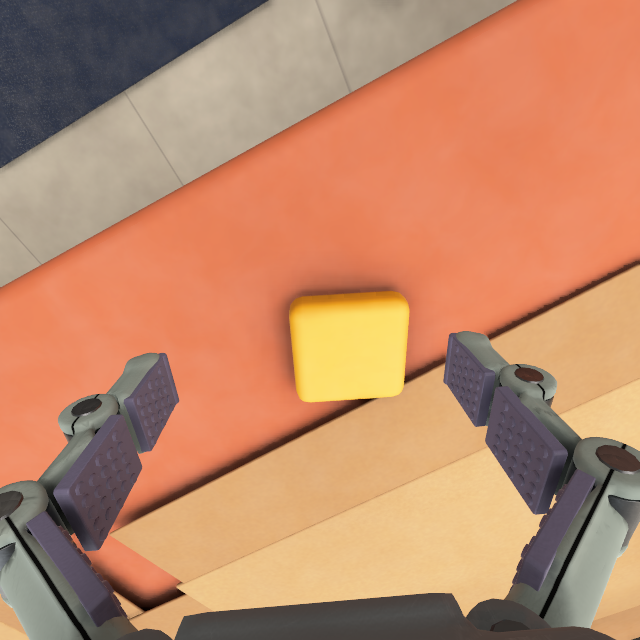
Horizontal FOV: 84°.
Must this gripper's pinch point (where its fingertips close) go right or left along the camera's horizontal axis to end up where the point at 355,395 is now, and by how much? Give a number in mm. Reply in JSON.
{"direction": "right", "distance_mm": 36}

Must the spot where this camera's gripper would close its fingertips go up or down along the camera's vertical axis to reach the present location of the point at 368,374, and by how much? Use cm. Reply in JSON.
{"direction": "down", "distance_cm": 2.9}

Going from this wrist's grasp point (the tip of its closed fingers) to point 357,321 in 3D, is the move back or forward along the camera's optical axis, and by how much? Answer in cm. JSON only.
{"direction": "forward", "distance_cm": 14.4}

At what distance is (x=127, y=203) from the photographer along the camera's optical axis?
3.215 ft

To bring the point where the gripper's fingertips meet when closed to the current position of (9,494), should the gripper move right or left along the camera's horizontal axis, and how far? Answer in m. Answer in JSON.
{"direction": "left", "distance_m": 0.064}

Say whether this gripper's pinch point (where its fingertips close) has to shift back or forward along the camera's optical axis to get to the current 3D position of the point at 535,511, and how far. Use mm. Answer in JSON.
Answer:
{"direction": "back", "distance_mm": 49}

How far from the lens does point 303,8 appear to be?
808 mm

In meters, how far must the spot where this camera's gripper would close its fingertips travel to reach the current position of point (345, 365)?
0.166

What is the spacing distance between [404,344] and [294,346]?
93 mm

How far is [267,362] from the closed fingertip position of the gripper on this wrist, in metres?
0.206

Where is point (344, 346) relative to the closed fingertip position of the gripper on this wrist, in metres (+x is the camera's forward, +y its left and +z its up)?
(0.154, -0.024, -0.004)

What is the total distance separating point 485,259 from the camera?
0.989ft

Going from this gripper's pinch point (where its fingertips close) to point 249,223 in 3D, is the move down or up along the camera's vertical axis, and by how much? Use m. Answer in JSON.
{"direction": "up", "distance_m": 0.094}

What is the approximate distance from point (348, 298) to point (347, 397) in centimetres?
9.2

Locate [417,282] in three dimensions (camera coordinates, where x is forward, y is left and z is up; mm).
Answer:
(308, -85, 33)

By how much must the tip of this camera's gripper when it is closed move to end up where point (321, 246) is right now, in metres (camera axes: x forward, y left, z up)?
(0.150, -0.005, 0.078)

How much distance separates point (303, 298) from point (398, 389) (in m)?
0.119

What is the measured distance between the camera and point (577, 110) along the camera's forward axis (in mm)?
253

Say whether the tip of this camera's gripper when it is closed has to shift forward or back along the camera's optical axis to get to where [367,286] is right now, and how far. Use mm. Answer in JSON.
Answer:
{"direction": "forward", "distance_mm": 169}

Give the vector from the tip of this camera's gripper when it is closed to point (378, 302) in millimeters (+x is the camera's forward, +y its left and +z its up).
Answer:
(144, -50, 32)
